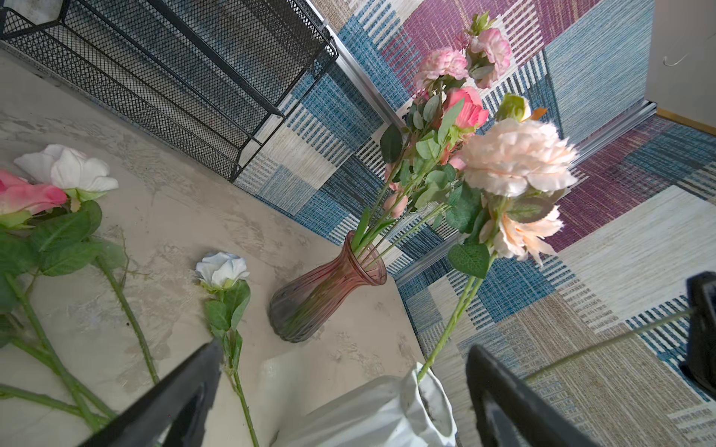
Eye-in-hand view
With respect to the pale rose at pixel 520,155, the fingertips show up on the left side of the frame.
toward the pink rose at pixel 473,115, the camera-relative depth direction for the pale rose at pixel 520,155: farther
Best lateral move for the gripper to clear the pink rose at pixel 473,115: left.
